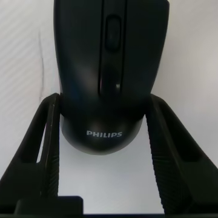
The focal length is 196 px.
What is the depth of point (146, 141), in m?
0.192
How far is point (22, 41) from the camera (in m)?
0.151
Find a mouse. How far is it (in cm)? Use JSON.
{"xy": [105, 54], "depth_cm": 9.5}
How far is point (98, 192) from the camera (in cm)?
21.2
